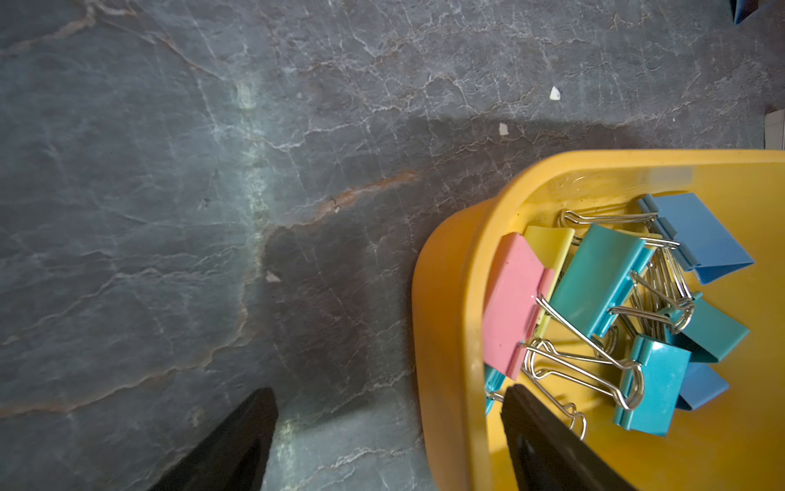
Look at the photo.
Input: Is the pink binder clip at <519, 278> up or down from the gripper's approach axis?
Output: Up
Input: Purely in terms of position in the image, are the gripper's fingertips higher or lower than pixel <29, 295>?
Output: Lower
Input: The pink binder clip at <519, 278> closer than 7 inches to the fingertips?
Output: Yep
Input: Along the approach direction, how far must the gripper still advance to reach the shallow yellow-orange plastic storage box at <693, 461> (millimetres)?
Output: 27 millimetres
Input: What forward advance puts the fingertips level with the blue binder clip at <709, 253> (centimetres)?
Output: 7 centimetres
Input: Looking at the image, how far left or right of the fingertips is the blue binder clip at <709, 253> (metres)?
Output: Right: 0.18 metres
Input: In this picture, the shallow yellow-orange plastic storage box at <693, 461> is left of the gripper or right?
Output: Right
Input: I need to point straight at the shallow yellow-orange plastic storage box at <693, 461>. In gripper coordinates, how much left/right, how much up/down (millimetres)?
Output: Right: 179 millimetres; down: 92 millimetres
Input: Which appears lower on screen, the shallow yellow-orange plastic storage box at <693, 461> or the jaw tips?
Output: The shallow yellow-orange plastic storage box at <693, 461>
